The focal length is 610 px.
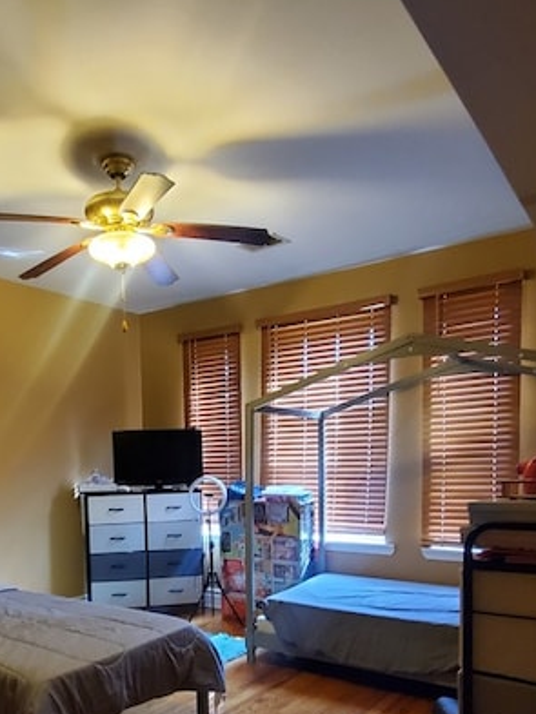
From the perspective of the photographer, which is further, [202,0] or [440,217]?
[440,217]

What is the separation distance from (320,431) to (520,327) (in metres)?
1.39

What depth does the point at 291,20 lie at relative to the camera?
86.5 inches

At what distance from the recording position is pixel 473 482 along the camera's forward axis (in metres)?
4.07

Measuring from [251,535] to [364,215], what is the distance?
78.0 inches

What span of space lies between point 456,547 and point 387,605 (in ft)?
2.85

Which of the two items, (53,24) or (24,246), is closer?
(53,24)

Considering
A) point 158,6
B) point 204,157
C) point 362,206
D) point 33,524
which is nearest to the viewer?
point 158,6

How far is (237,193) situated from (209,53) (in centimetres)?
114

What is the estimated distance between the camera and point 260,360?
505 centimetres

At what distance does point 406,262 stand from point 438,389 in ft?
2.97

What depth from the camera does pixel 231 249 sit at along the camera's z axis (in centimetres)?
421

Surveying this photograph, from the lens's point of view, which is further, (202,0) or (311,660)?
(311,660)

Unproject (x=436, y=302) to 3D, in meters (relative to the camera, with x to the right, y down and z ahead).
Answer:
(1.09, -0.28, 4.36)

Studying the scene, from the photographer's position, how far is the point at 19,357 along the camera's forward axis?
4.62 m

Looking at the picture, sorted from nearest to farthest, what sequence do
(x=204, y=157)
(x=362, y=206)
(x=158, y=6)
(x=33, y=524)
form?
(x=158, y=6), (x=204, y=157), (x=362, y=206), (x=33, y=524)

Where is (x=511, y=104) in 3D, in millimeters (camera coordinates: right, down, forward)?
(637, -634, 1937)

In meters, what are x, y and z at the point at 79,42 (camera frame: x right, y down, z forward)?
(-0.63, -0.97, 2.20)

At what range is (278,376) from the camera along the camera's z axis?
4.96 meters

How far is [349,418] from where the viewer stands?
4609mm

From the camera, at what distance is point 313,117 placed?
2740mm

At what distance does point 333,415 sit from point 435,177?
1.79 m

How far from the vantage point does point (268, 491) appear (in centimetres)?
433
